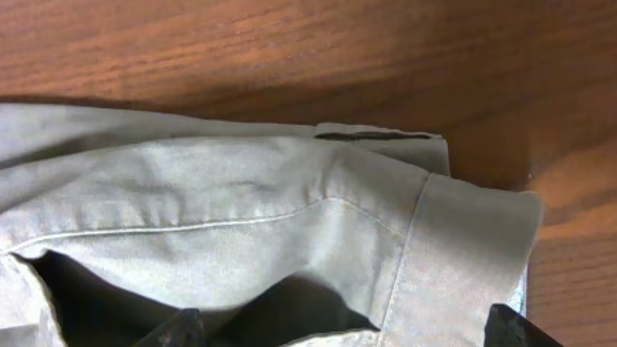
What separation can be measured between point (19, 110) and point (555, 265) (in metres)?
0.271

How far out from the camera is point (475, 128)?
192 millimetres

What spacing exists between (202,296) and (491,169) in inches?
5.17

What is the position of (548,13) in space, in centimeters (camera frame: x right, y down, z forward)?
(10.0, -6.7, 18.6)

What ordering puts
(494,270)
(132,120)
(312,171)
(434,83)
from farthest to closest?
(132,120) > (434,83) > (312,171) > (494,270)

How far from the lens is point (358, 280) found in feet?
0.572

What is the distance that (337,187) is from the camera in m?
0.169

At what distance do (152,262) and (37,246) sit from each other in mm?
54

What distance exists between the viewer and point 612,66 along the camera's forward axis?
179 mm

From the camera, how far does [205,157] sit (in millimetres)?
190

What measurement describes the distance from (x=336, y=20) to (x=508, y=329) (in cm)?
16.2

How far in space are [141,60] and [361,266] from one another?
15.0cm

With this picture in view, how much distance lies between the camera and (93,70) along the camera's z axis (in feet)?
0.791

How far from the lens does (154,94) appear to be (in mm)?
232

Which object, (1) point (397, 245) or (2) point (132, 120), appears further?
(2) point (132, 120)

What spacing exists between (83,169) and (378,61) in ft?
0.461

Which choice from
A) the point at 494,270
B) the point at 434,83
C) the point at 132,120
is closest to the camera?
the point at 494,270

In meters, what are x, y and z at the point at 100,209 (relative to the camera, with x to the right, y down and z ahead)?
(-0.086, 0.015, 0.198)

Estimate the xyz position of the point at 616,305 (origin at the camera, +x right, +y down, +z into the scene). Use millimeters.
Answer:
(125, 53, 177)

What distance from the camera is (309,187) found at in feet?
0.570

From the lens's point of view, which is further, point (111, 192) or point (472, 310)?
point (111, 192)

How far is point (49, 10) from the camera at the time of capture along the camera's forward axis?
24.9cm

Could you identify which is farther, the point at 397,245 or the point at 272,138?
the point at 272,138
